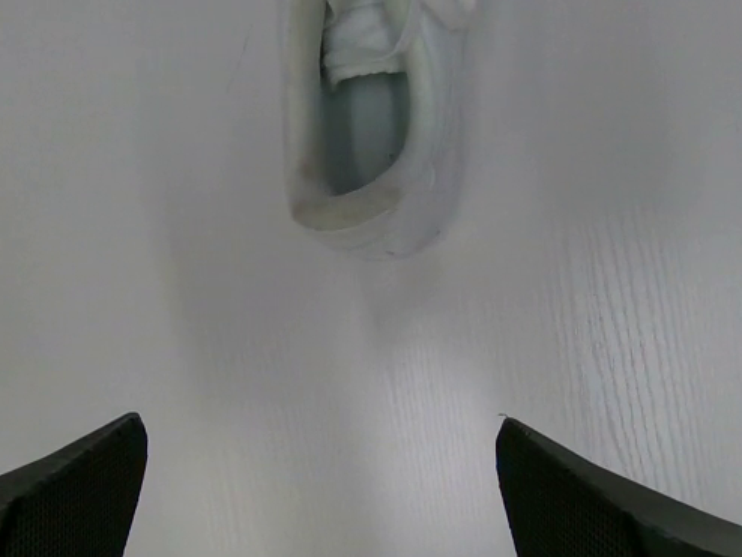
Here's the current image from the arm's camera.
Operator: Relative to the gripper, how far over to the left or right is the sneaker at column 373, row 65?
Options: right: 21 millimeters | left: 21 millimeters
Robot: right: 21 millimeters
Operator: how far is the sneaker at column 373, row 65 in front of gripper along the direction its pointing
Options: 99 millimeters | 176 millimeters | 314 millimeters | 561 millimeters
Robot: 176 millimeters
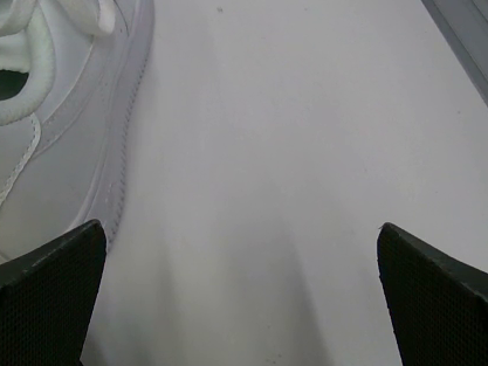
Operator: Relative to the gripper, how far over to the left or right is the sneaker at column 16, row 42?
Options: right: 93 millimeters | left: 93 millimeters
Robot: left: 93 millimeters
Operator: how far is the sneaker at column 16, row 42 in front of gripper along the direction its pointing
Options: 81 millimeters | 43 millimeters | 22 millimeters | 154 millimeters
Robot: 81 millimeters
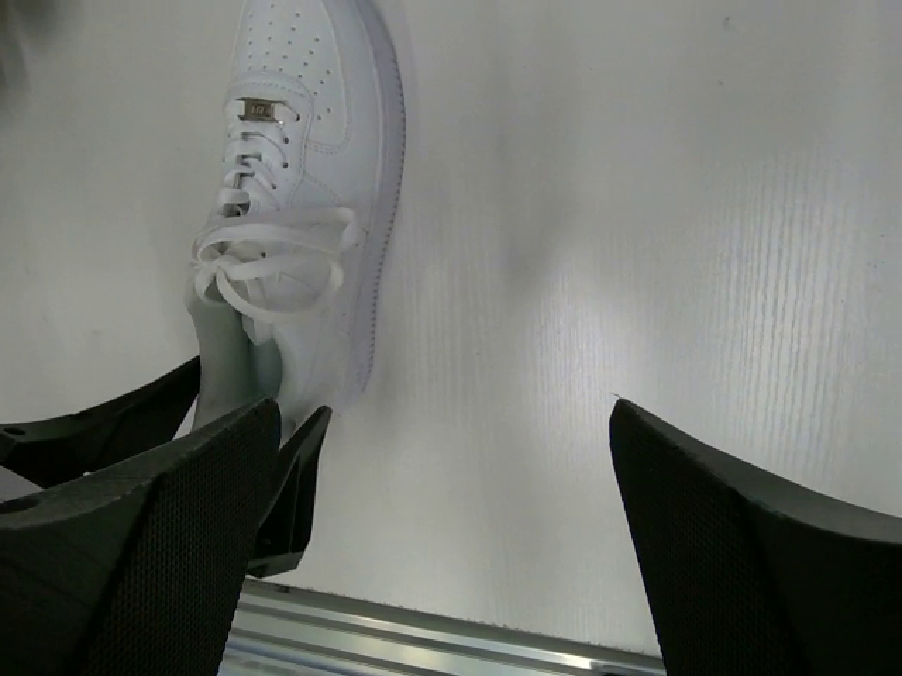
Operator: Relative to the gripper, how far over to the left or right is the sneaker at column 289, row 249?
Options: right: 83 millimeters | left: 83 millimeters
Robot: left: 83 millimeters
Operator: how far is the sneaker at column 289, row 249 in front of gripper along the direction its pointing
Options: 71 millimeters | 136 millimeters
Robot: 136 millimeters
